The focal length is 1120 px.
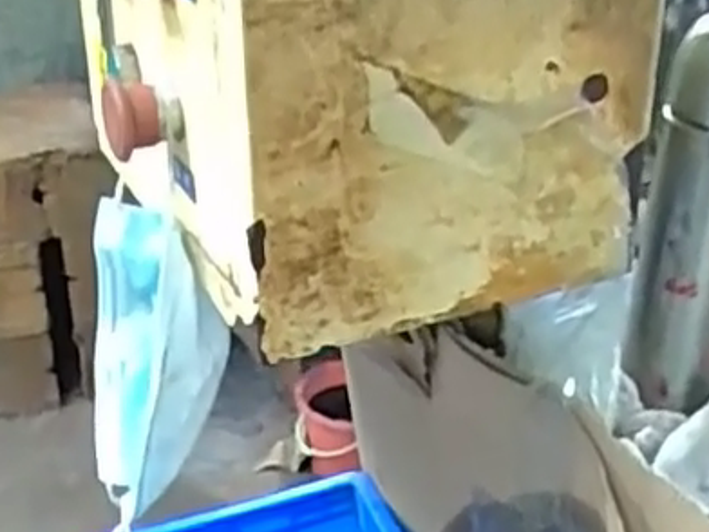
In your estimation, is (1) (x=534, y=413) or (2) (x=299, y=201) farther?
(1) (x=534, y=413)

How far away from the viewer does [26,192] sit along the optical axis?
209.2 cm

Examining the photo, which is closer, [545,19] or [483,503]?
[545,19]

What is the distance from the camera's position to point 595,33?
1.621 feet

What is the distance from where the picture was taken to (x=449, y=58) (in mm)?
468

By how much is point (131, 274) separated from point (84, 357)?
1.649m

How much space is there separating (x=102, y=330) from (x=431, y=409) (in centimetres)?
21.2

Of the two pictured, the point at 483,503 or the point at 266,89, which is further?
the point at 483,503

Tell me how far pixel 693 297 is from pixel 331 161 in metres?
0.271

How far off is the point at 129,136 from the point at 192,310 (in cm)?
9.1

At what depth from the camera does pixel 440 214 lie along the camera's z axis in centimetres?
49.5

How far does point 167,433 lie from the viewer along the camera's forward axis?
1.820 ft

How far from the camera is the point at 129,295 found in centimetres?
61.8

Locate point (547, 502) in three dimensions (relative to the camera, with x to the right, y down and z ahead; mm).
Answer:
(107, 131, 623)

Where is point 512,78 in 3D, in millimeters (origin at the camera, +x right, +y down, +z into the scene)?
(68, -81, 484)

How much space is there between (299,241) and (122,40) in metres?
0.185

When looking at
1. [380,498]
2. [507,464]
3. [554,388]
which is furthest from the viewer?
[380,498]

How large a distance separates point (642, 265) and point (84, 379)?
67.68 inches

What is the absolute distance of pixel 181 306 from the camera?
0.552 meters

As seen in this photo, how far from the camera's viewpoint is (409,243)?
0.495 m

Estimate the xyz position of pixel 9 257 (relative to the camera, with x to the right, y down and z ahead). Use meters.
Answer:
(-0.632, -0.015, 2.053)

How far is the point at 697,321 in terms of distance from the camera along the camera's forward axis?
643mm

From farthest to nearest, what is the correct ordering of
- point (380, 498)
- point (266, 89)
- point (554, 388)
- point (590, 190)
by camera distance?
point (380, 498)
point (554, 388)
point (590, 190)
point (266, 89)
